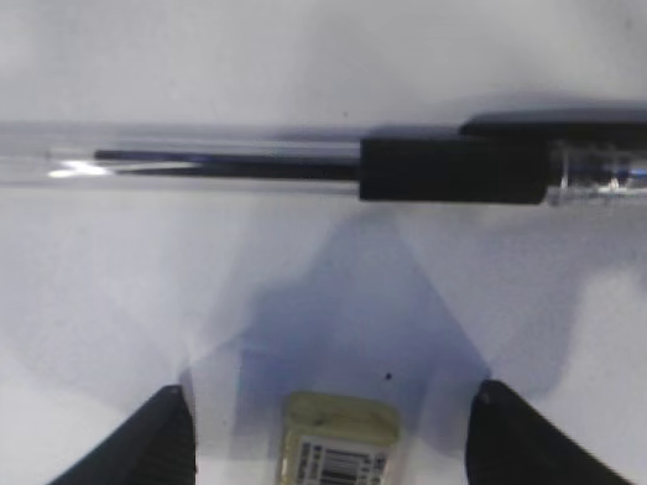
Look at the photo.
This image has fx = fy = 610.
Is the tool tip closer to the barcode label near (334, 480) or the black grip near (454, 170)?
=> The barcode label — that one's closer.
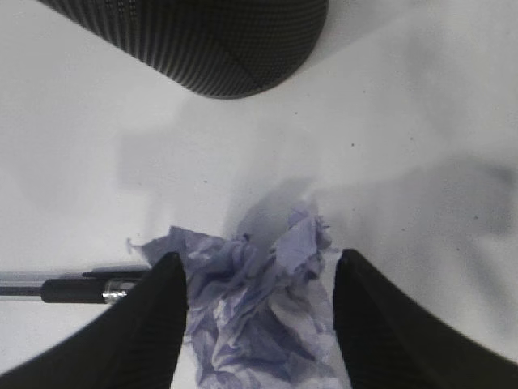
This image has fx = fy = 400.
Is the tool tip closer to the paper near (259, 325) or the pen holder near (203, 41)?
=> The paper — that one's closer.
